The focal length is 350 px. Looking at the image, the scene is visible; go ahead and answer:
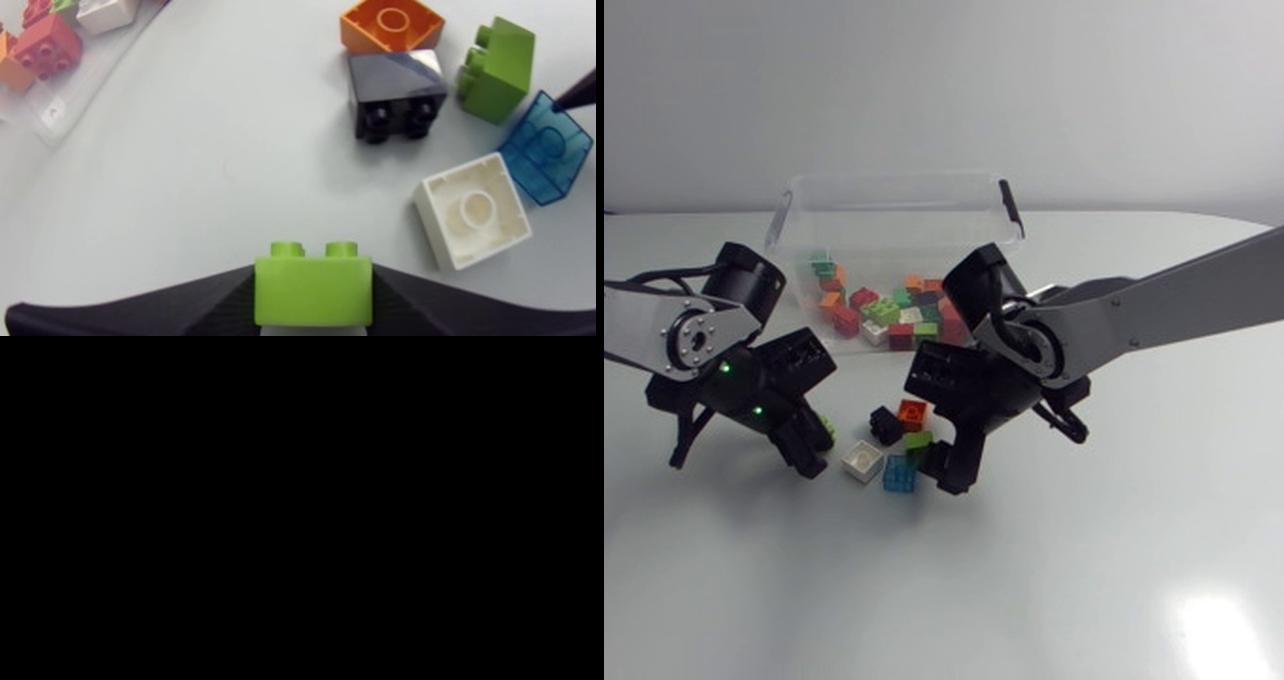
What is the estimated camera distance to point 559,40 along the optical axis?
5.57 inches

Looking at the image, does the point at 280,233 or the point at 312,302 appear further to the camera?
the point at 280,233

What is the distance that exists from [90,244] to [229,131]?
0.280 feet

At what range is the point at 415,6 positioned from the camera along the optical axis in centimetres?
13.1

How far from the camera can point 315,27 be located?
15.9cm

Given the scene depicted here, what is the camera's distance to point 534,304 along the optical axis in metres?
0.109

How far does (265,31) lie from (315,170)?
0.075m

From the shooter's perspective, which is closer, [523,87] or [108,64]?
[523,87]

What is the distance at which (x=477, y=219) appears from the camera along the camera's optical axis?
106 millimetres

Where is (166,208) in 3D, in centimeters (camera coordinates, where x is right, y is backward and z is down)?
(-5.6, -14.1, 1.7)

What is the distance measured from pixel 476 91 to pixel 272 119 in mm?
84

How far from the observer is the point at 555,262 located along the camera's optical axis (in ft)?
0.369

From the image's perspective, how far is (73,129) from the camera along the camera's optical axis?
16.2cm

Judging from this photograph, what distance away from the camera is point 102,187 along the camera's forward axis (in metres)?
0.149

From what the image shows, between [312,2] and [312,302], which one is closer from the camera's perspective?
[312,302]

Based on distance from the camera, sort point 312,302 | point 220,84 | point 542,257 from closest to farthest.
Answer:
point 312,302 → point 542,257 → point 220,84

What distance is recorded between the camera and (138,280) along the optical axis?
0.438ft

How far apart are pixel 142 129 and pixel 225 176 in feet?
0.167

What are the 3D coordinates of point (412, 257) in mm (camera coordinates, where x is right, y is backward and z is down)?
(42, -123, 33)

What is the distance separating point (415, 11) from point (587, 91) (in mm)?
78

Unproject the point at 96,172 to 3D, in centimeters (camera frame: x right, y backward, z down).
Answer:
(-9.9, -15.2, 0.2)

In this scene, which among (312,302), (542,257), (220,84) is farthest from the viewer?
(220,84)

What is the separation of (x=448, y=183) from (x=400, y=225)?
0.086 feet
